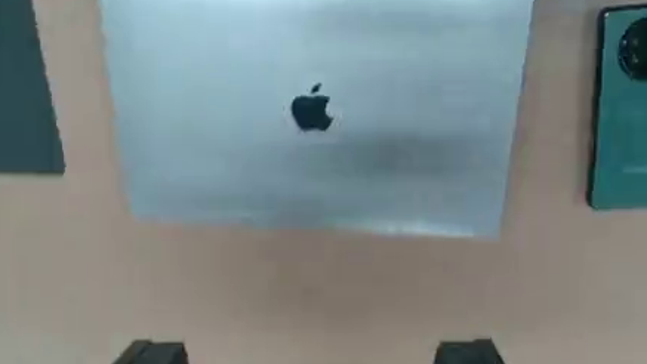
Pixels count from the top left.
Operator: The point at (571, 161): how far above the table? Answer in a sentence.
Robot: Its height is 0.0cm.
